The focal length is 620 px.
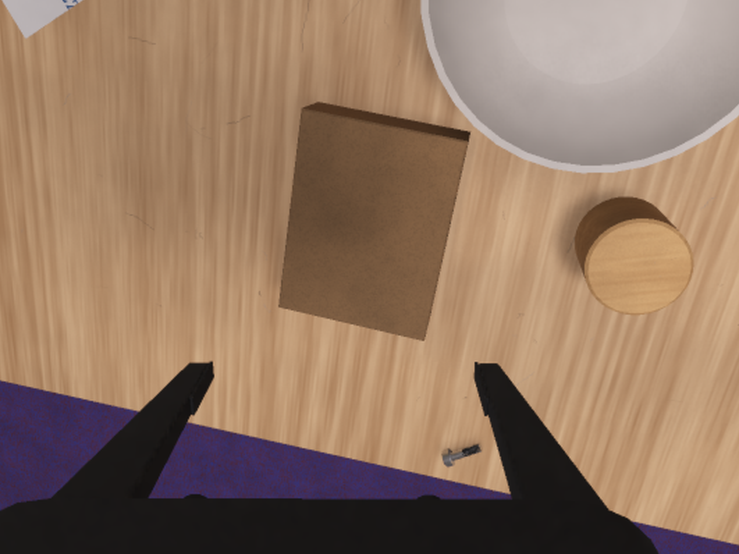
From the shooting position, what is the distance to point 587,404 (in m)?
0.329

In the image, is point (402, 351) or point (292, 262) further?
point (402, 351)

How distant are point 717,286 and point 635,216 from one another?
0.243 feet

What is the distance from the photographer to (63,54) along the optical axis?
1.031 feet

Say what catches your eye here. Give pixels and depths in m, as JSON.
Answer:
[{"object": "bowl", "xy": [611, 34], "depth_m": 0.259}, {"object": "box", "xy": [369, 217], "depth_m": 0.283}, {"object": "cylinder", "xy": [632, 256], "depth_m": 0.256}, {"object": "bolt", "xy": [459, 454], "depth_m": 0.347}]

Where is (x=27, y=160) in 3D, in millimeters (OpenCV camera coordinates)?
(-187, -64, 340)

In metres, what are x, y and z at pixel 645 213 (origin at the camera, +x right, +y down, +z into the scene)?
(0.116, -0.027, 0.258)

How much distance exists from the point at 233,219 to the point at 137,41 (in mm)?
98

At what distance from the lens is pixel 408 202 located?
10.90 inches

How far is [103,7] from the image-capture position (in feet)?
0.989

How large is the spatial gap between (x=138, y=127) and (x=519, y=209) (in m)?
0.199

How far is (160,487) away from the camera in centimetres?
144.8

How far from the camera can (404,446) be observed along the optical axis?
1.184 ft

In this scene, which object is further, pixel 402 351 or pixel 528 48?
pixel 402 351

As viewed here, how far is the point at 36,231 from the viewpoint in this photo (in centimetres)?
35.6

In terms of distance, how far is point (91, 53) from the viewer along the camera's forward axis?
31.1 cm

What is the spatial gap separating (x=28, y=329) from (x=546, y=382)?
12.12 inches

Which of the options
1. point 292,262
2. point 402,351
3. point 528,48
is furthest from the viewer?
point 402,351
